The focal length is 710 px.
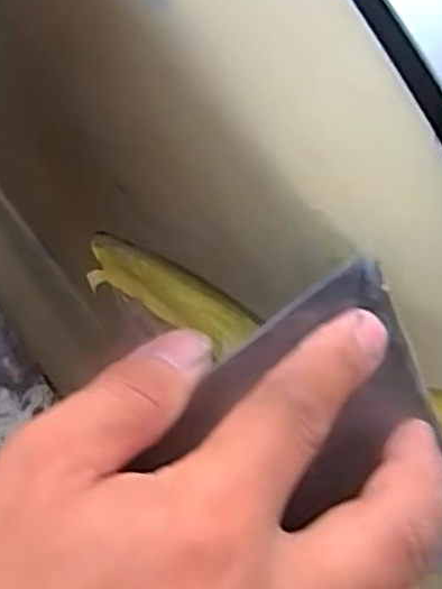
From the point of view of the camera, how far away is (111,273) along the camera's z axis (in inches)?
13.17

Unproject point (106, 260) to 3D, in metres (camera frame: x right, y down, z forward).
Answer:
(-0.056, -0.017, 0.336)

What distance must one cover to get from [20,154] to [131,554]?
0.269 metres

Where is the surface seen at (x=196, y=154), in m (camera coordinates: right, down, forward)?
(-0.008, -0.048, 0.236)

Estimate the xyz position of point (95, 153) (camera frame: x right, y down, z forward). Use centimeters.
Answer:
(-5.0, -5.6, 27.2)

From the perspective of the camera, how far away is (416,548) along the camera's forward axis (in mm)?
179

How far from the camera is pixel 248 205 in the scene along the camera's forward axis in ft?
0.774

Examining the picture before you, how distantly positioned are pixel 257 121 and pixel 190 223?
51 millimetres

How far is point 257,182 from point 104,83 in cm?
6.6

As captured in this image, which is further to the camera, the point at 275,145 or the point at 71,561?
the point at 275,145

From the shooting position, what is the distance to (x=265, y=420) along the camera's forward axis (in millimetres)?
182

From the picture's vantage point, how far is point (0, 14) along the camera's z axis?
25.8 centimetres

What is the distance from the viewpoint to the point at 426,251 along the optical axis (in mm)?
234

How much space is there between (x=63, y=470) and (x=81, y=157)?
156mm

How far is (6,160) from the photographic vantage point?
1.305 feet

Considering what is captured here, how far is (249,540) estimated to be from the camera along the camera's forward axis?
163 millimetres

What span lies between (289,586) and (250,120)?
13.0cm

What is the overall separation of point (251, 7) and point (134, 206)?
95 millimetres

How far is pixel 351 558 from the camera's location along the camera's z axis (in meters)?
0.174

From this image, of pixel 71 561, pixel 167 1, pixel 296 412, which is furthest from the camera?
pixel 167 1

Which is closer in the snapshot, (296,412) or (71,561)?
(71,561)

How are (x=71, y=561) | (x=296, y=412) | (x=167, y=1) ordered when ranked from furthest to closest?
1. (x=167, y=1)
2. (x=296, y=412)
3. (x=71, y=561)

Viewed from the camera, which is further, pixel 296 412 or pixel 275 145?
pixel 275 145
